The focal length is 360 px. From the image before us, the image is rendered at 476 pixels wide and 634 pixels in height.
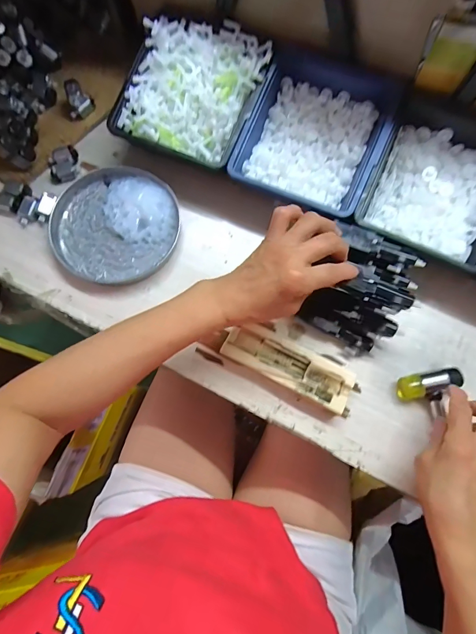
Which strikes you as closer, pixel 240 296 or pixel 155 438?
pixel 240 296

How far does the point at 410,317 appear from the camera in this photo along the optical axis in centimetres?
40.5

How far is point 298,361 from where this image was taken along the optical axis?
0.377 metres

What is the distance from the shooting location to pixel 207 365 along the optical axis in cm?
38.7

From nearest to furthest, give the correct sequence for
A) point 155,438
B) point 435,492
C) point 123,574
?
point 123,574 < point 435,492 < point 155,438

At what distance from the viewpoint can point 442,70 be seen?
0.372 m

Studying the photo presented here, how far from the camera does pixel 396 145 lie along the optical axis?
405 millimetres

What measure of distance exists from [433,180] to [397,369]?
218 millimetres

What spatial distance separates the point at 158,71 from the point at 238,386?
359 mm

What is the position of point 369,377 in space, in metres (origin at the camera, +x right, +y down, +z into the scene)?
(0.144, 0.066, 0.390)

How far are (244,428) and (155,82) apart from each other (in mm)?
493

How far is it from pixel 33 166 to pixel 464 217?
506 mm

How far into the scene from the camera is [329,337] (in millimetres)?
391

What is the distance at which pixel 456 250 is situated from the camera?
15.11 inches

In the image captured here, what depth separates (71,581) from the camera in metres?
0.213

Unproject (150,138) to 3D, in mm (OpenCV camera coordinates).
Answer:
(-97, -198, 394)

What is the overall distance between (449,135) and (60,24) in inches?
20.22

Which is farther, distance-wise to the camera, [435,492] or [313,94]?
[313,94]

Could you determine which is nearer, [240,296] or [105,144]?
[240,296]

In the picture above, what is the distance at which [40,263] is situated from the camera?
1.352 ft

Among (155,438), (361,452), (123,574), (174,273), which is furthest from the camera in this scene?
(155,438)

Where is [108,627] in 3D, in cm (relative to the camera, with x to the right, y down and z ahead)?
(-7.3, 17.6, 20.1)

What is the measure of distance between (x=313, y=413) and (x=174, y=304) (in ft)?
0.618
